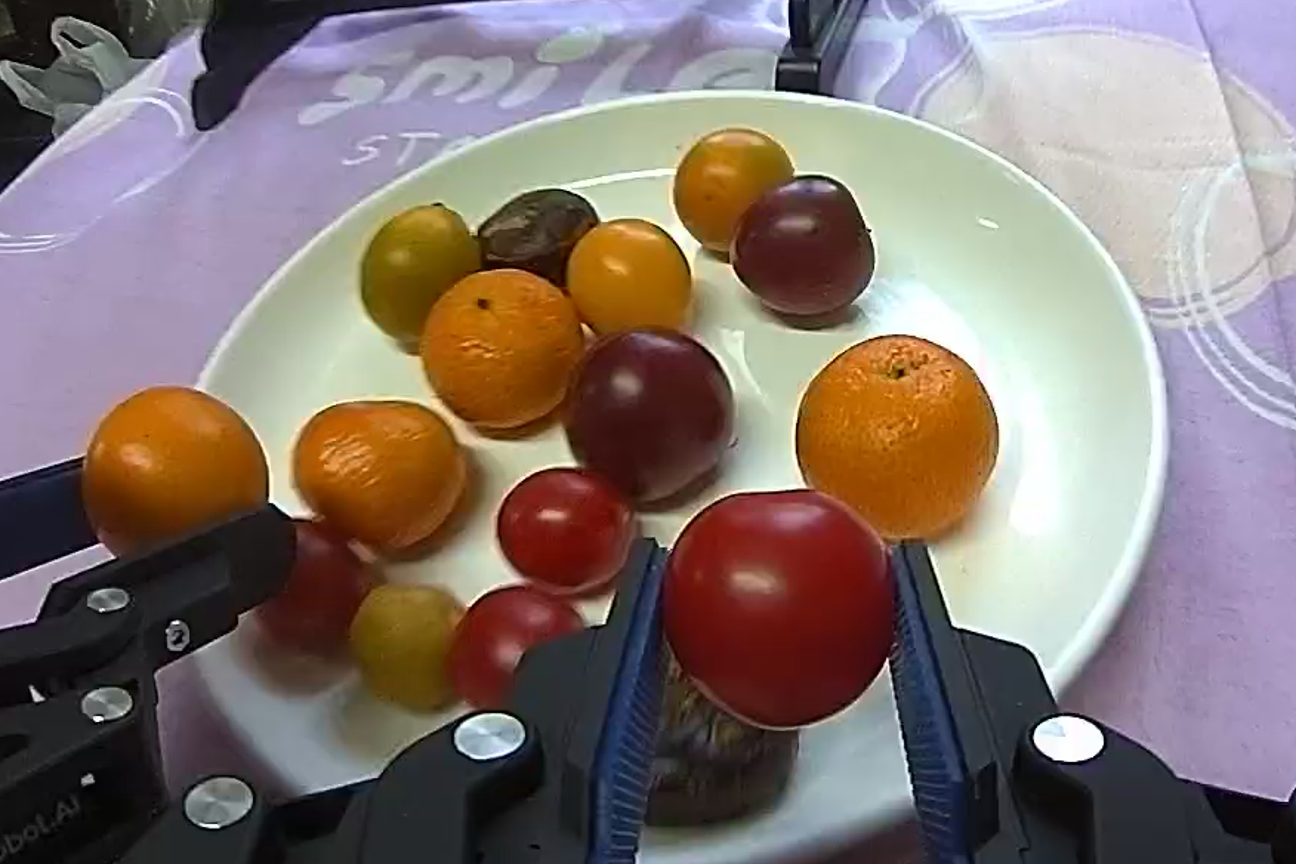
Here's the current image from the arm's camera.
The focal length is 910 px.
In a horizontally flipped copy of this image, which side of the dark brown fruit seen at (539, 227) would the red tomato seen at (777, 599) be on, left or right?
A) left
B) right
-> A
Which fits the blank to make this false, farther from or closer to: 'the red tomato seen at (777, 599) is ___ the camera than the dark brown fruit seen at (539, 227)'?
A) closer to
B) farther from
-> B
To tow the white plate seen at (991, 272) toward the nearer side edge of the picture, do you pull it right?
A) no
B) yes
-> B
